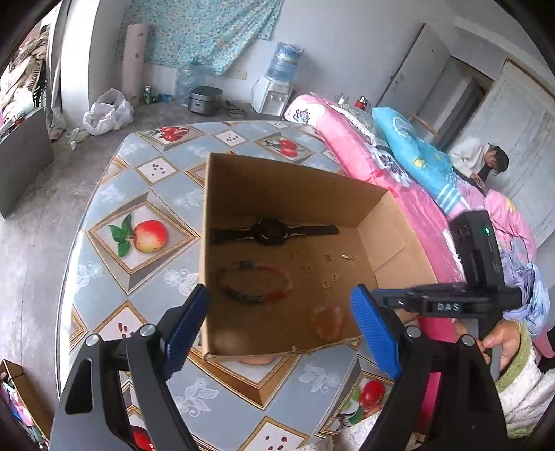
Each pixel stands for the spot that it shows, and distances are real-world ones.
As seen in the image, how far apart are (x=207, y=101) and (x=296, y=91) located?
0.963 metres

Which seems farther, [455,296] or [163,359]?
[455,296]

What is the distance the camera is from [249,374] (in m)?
0.203

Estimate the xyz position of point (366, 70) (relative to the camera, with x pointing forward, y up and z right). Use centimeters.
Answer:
(165.4, 176.4, 96.5)

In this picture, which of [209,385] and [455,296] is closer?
[455,296]

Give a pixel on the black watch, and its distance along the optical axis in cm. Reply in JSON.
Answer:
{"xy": [274, 232], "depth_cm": 31.9}

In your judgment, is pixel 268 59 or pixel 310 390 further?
pixel 268 59

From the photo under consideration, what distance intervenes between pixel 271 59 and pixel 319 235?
192.9 centimetres

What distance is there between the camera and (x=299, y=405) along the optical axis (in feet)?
0.632

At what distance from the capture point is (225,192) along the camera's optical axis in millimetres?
284

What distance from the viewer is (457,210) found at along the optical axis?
54.3 cm

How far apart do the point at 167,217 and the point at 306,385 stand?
299 millimetres

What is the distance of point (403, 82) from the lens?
69.29 inches

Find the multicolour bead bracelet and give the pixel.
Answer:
[255,282]

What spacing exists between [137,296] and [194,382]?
4.69 inches

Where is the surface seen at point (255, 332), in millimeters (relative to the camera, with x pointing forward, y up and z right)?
(233, -116, -27)

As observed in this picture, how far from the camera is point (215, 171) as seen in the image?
253mm

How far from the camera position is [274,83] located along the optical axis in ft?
5.037

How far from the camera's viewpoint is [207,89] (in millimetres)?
1376
